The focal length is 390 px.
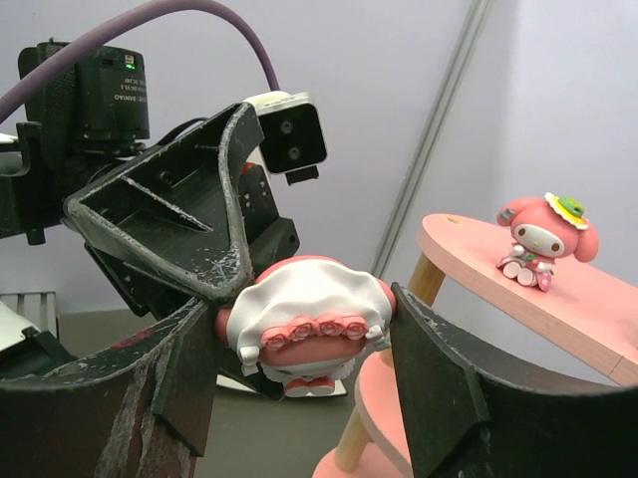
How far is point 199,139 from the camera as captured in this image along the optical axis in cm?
18.2

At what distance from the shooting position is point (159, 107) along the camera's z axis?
596 millimetres

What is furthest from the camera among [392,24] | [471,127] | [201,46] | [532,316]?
[471,127]

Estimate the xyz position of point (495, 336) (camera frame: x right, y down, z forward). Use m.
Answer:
(0.367, 0.195, 0.805)

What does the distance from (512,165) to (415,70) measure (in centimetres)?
28.3

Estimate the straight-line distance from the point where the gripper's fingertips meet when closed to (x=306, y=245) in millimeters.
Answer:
736

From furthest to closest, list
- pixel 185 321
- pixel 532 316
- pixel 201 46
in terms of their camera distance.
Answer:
pixel 201 46
pixel 532 316
pixel 185 321

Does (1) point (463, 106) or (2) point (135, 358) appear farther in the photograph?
(1) point (463, 106)

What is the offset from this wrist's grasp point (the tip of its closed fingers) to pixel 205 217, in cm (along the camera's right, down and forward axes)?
(-4.0, -3.0, 0.3)

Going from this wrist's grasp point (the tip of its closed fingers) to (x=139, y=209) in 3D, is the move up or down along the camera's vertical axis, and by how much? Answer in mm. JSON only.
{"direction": "up", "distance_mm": 34}

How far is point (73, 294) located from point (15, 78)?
0.346m

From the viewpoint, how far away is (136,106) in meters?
0.233

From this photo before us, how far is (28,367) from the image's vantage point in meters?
0.342

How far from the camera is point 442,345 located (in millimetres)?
91

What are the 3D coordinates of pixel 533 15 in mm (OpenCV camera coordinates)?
(411, -434, 738)

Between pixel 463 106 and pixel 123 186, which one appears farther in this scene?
pixel 463 106

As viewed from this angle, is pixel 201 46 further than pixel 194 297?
Yes

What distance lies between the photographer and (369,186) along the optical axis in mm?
901

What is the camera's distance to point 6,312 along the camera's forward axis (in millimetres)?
368

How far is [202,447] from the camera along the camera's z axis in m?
0.114

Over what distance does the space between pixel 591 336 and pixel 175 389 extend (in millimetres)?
220

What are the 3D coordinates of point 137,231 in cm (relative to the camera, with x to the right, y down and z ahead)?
(-7.1, -0.4, 15.2)

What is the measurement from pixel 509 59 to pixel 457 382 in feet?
2.873

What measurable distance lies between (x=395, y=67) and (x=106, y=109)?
0.689 metres

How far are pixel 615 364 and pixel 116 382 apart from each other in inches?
9.40

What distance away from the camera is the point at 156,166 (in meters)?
0.168

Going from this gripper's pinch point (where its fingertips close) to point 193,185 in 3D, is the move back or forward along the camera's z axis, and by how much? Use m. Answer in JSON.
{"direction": "forward", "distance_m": 0.026}
